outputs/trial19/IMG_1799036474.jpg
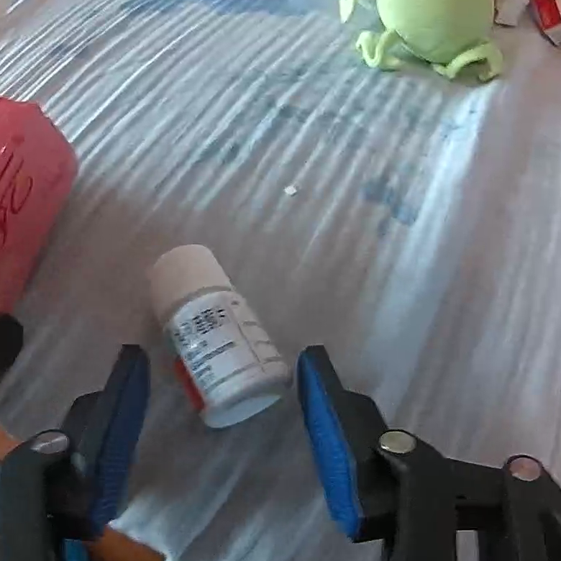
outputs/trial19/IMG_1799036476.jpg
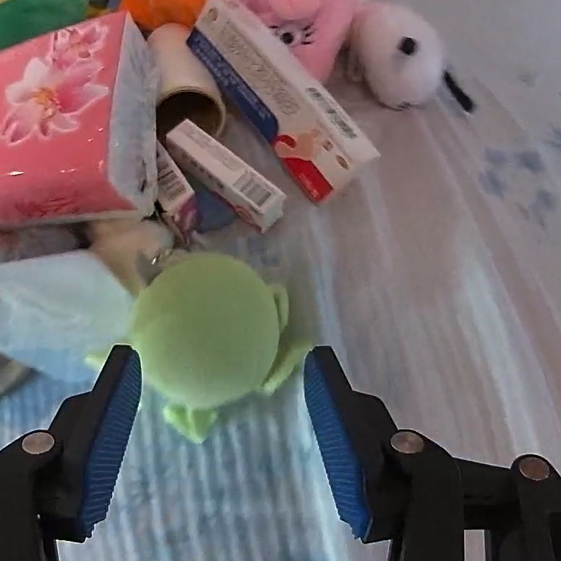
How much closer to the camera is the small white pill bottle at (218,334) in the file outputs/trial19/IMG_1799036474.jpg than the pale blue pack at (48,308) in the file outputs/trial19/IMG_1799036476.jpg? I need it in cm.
6.3 centimeters.

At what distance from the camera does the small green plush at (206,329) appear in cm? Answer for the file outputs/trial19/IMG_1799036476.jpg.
Approximately 16.0 centimeters.

